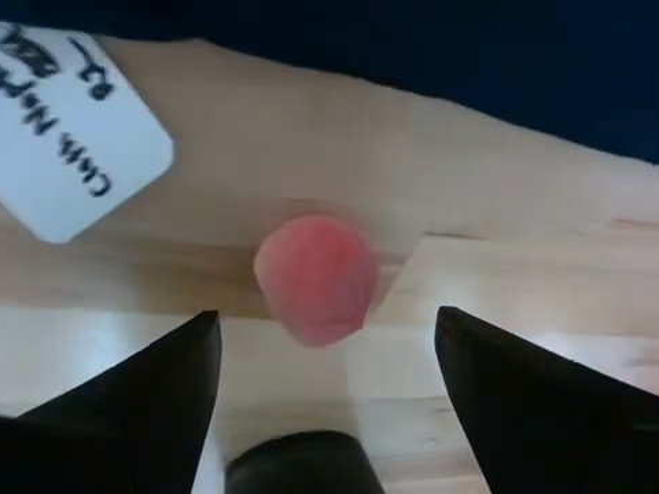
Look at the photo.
up/down move to align with the small white tag at <14, 93> (tool frame) (cm; positive means down) = -5.5
the small white tag at <14, 93> side-to-side offset (cm; positive means right) = -5.8
